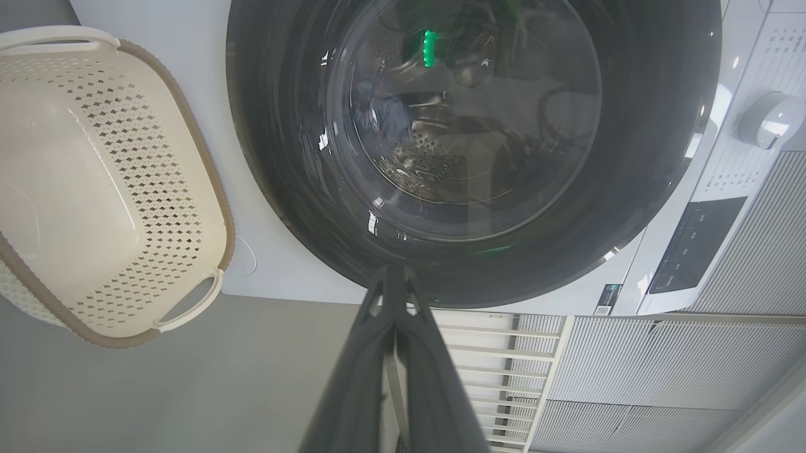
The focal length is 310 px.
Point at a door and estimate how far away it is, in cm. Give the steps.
Pixel: (636, 189)
Edges: (245, 154), (684, 154)
Apparent span = 684 - 245 = 439 px
Physical span ≈ 45.2 cm
Depth = focal length × physical span / apparent span = 310 × 45.2 / 439 = 31.9 cm
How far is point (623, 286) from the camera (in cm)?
40.3
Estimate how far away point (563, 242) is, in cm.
35.8
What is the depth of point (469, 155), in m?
0.378
